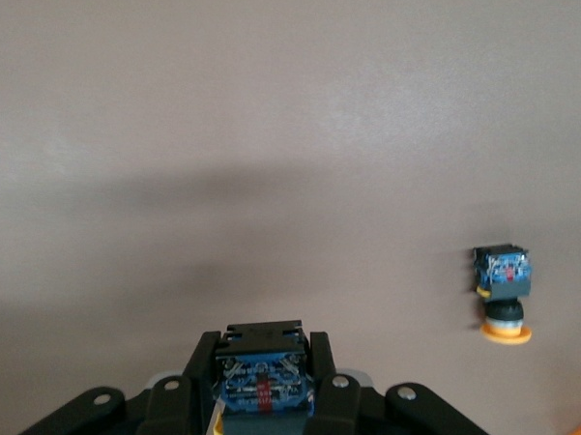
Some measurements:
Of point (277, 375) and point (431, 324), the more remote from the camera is point (431, 324).
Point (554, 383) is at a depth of 34.5 centimeters.
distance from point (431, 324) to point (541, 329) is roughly 9.9 centimeters
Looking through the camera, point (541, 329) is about 33.6 centimeters away.
